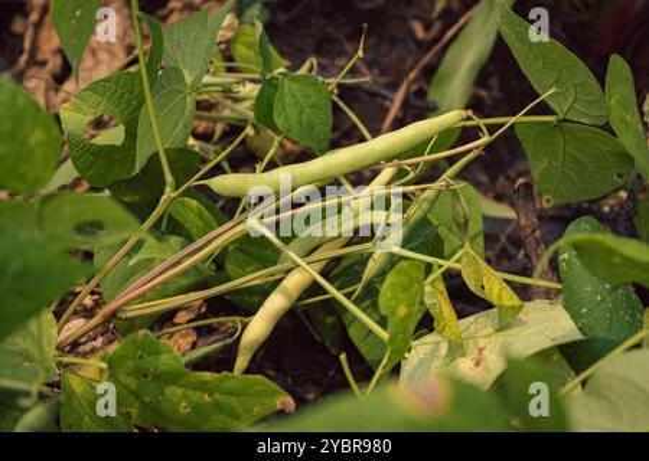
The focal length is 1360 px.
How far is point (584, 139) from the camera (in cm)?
66.0
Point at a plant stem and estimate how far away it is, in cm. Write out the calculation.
Location: (459, 268)
Edges: (391, 251), (561, 287)
Size in pixels = √((561 − 391)² + (287 − 251)²) = 174 px
Physical size ≈ 7.6 cm
Distance from the camera = focal length × physical size ÷ size in pixels = 1360 × 7.6 ÷ 174 = 59.4 cm
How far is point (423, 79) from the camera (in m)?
0.897
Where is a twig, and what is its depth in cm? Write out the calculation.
Location: (420, 68)
Edges: (381, 131), (473, 7)
Size in pixels = √((473 − 381)² + (131 − 7)²) = 154 px
Physical size ≈ 9.5 cm
Distance from the camera = focal length × physical size ÷ size in pixels = 1360 × 9.5 ÷ 154 = 83.9 cm
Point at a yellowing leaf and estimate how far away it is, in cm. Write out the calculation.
Location: (489, 345)
Edges: (401, 372), (571, 320)
Size in pixels = √((571 − 401)² + (372 − 320)²) = 178 px
Physical size ≈ 7.8 cm
Distance from the camera = focal length × physical size ÷ size in pixels = 1360 × 7.8 ÷ 178 = 59.6 cm
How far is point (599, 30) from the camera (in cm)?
89.9
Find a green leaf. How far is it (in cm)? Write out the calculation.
Location: (401, 411)
Edges: (263, 428), (499, 405)
Size in pixels = √((499 − 263)² + (428 − 405)²) = 237 px
Physical size ≈ 7.7 cm
Distance from the camera = focal length × physical size ÷ size in pixels = 1360 × 7.7 ÷ 237 = 44.2 cm
